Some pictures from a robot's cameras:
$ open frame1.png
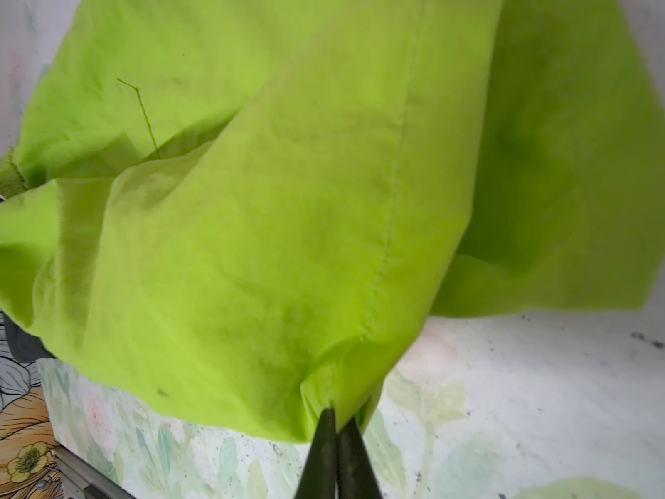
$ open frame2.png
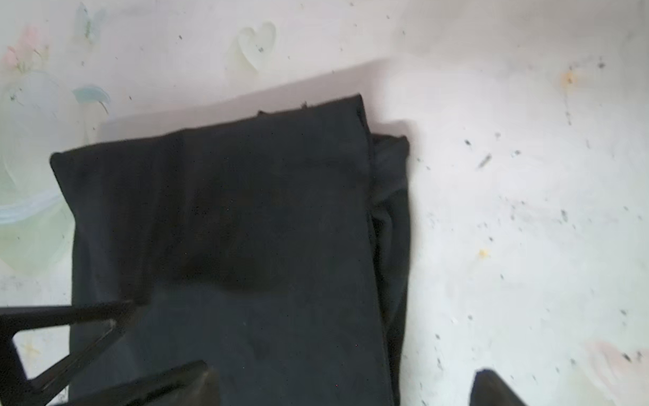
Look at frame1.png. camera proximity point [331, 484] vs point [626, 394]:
point [331, 484]
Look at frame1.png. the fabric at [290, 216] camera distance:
8.7 centimeters
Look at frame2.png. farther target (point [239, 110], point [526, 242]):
point [239, 110]
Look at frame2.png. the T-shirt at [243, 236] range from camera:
25.0 centimeters
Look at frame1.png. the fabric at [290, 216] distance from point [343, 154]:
2.4 centimeters
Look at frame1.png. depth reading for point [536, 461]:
11.1 centimeters
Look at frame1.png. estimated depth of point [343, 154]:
8.2 centimeters
